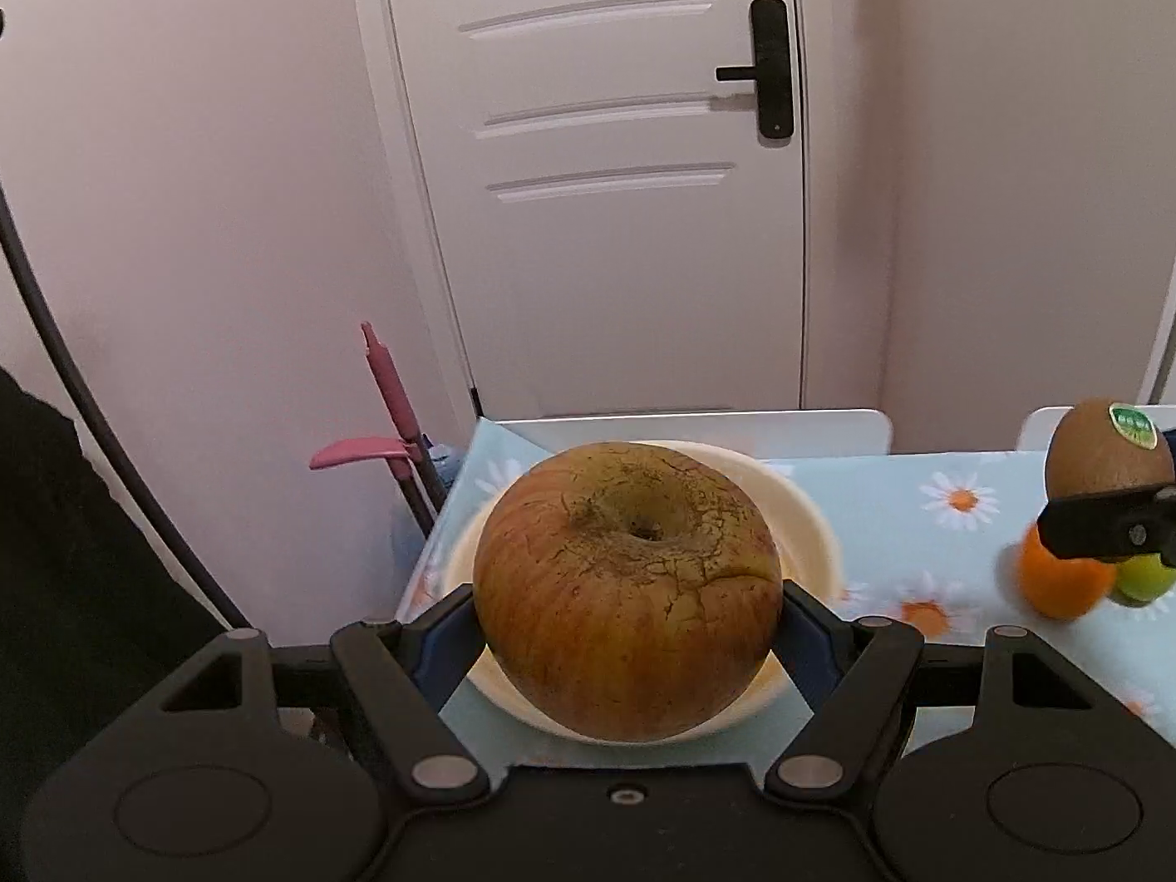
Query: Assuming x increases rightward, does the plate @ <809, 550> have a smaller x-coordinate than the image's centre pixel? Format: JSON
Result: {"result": "no"}
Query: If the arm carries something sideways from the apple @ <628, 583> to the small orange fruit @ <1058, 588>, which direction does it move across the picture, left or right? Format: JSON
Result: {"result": "right"}
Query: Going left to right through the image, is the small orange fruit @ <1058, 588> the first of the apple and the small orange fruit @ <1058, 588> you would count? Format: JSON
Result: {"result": "no"}
